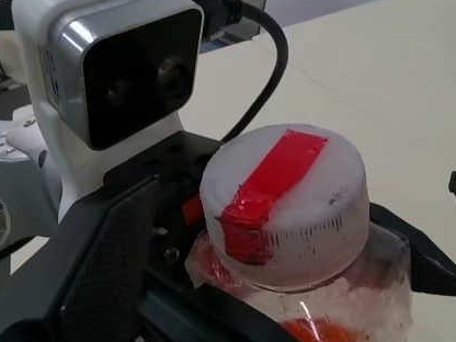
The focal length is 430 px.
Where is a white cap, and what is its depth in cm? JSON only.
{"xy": [298, 174], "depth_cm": 9.9}
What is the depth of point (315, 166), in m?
0.101
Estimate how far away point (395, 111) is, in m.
0.474
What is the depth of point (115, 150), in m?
0.147
